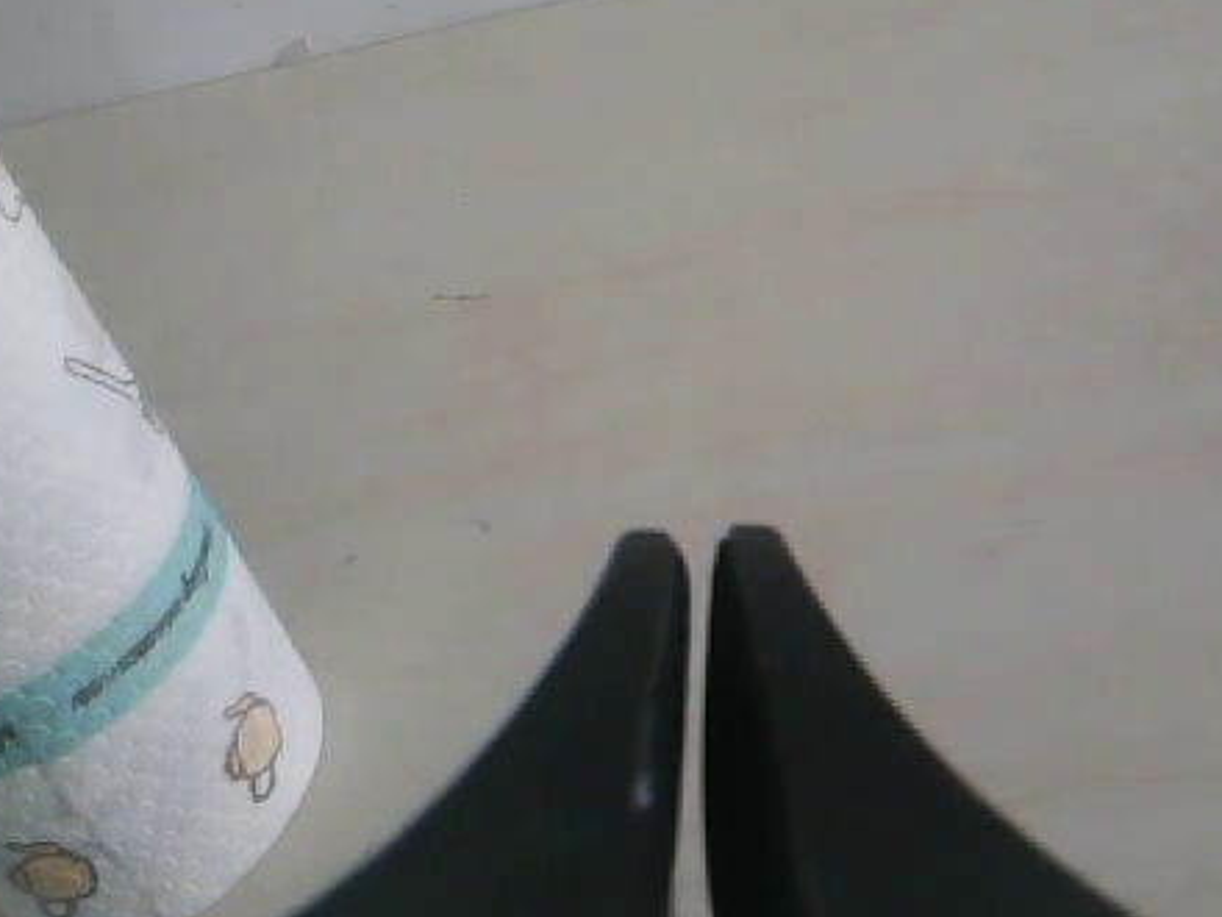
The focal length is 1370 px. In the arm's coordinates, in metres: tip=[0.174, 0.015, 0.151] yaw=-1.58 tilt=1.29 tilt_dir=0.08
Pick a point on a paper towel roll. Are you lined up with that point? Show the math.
Paper towel roll: at (62, 665)
Spot straight below the gripper: below the picture
Error right in the picture ≈ -0.154 m
Error up in the picture ≈ 0.091 m
Picture right, in the arm's axes = (cos(yaw), sin(yaw)) = (cos(-1.58), sin(-1.58)) = (-0.009, -1.000)
Picture up, in the arm's axes = (-sin(yaw), cos(yaw)) = (1.000, -0.009)
Move = error right × picture right + error up × picture up = -0.154 × (-0.009, -1.000) + 0.091 × (1.000, -0.009) = (0.092, 0.153) m
Goal = tip + move = (0.174, 0.015) + (0.092, 0.153) = (0.266, 0.168) m
Distance to move = √(0.092² + 0.153²) = 0.179 m
Lined up (within 0.02 m)? 0.179 ≥ 0.02, so no
